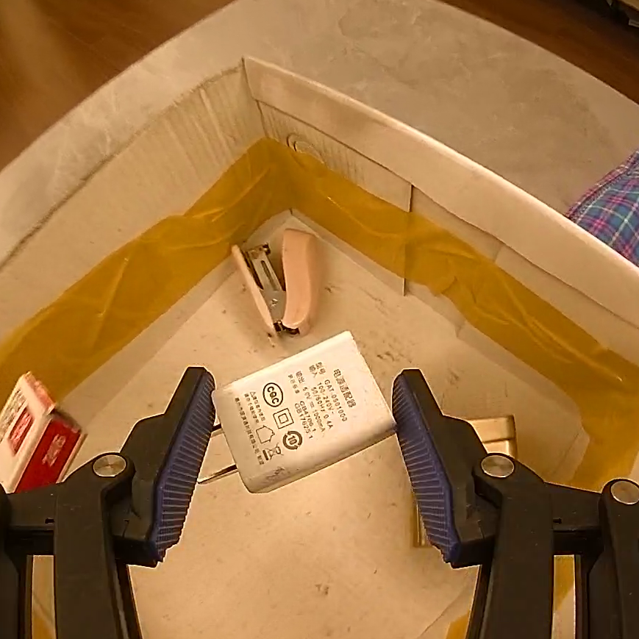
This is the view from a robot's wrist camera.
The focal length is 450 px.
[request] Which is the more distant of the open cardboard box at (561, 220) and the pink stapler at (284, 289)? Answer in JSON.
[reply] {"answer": "pink stapler"}
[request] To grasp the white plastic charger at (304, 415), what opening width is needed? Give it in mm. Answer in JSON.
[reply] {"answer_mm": 40}
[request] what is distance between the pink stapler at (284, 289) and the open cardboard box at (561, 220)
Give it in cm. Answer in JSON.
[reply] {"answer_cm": 15.1}
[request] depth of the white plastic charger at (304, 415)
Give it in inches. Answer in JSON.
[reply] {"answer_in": 4.2}
